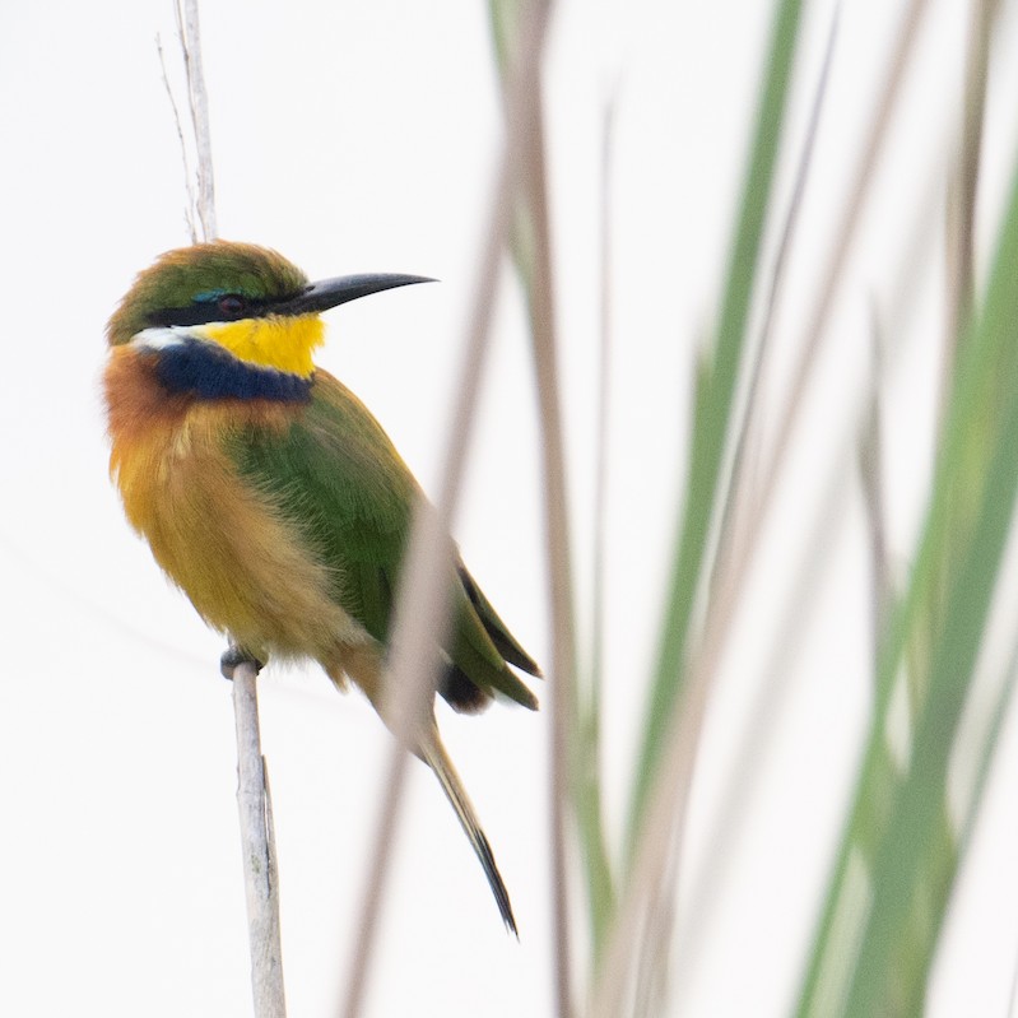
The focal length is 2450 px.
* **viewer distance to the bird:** 43.7 cm
